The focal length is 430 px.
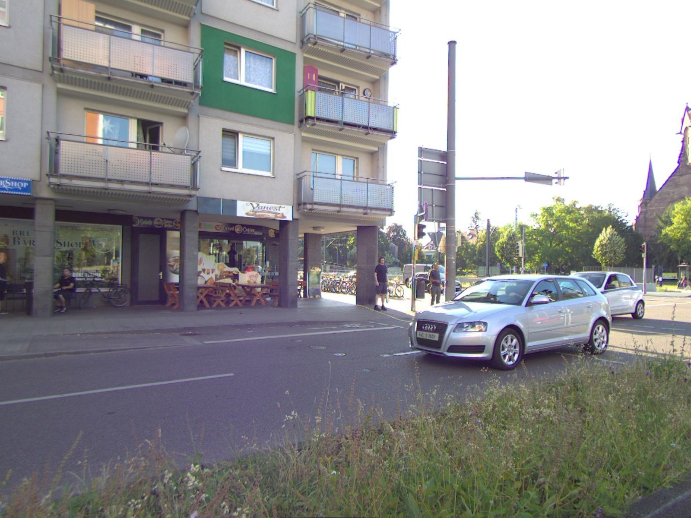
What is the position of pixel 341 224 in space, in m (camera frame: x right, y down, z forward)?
(-0.17, -1.43, 18.22)

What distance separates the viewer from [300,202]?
14807 mm

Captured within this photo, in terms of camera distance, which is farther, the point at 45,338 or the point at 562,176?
the point at 562,176

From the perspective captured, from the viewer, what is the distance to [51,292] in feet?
43.5

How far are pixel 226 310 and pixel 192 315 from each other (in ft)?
4.34

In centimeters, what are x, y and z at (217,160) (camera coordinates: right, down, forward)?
(-412, -306, 1360)

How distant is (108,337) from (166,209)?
6235mm

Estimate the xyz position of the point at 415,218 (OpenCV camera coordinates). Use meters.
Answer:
(2.59, -1.44, 16.00)

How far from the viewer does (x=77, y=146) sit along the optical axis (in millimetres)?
10820

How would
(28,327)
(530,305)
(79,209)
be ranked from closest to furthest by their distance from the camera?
(530,305) < (28,327) < (79,209)

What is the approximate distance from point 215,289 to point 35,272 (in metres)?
6.41

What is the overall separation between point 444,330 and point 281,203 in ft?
30.4

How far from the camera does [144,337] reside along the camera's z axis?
29.4 feet

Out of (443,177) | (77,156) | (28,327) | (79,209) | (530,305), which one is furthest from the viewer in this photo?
(443,177)

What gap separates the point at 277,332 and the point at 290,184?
6.61 m

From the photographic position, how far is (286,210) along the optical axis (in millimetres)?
14912

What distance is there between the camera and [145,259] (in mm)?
15031

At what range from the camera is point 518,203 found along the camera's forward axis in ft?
235

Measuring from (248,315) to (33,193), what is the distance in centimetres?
640

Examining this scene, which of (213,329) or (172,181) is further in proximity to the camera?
(172,181)

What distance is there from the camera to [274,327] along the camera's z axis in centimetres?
1089

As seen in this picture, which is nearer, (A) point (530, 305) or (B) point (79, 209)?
(A) point (530, 305)

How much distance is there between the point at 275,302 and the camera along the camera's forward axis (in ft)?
51.3
